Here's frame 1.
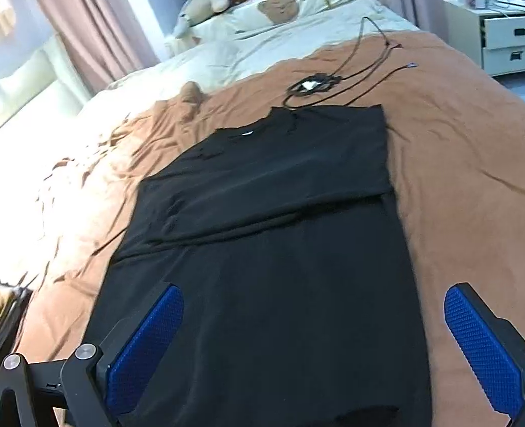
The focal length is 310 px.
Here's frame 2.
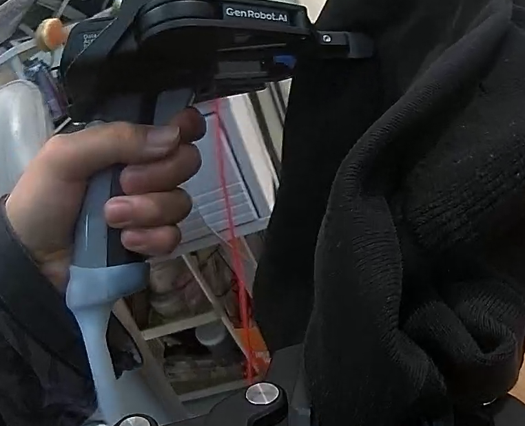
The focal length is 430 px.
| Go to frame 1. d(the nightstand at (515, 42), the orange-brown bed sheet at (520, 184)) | 1243 mm |
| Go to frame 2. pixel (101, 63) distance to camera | 160 mm |
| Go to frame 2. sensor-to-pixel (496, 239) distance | 73 mm |
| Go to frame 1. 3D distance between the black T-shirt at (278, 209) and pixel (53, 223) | 744 mm |
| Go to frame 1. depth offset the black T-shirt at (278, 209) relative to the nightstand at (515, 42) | -519 mm |
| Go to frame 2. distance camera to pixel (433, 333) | 70 mm |
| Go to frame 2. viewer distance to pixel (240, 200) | 531 mm |
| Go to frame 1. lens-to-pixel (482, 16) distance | 968 mm |
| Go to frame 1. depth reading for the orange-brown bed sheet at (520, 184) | 330 mm |
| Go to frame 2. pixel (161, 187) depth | 191 mm |
